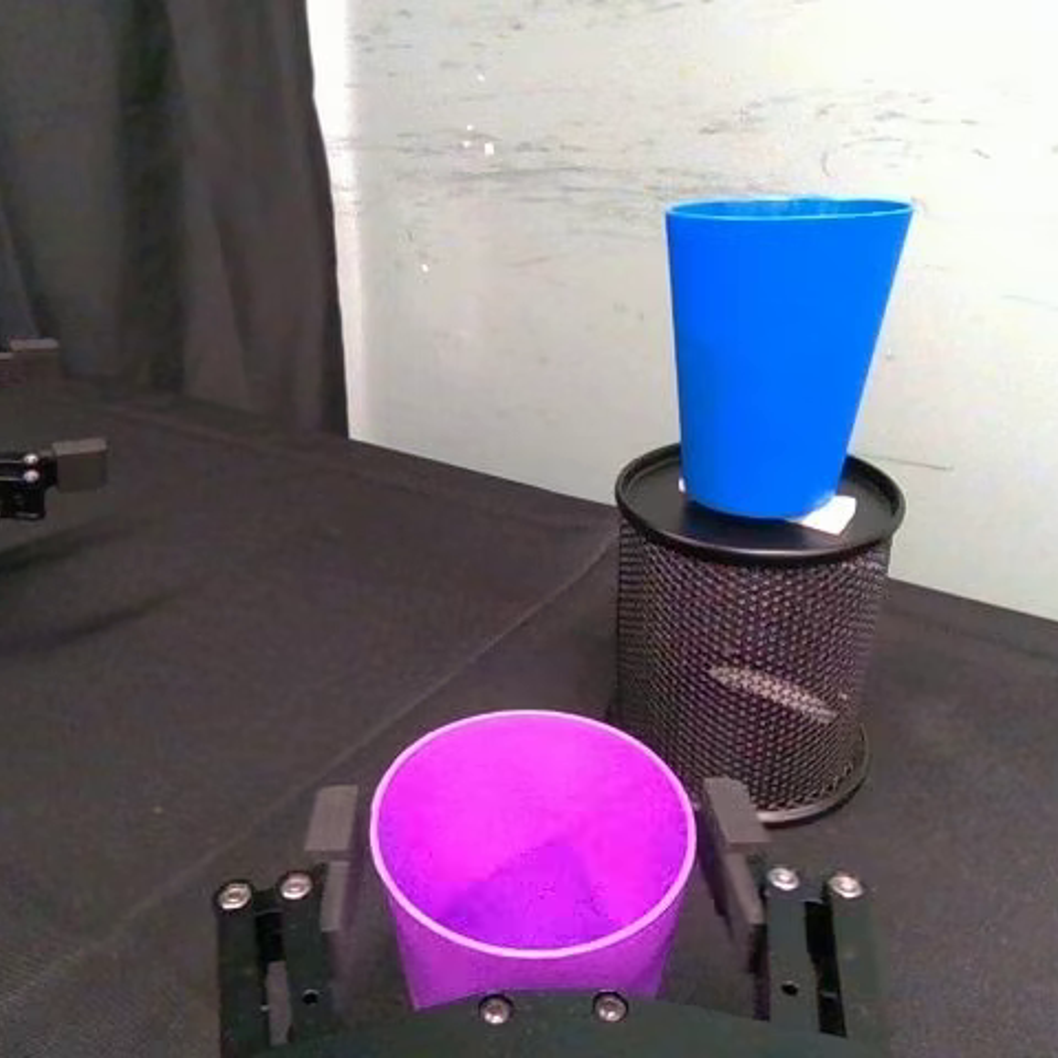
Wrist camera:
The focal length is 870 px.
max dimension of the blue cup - 9.6 cm
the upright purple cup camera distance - 17.4 cm
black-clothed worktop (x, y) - (x=206, y=664)
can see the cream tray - No
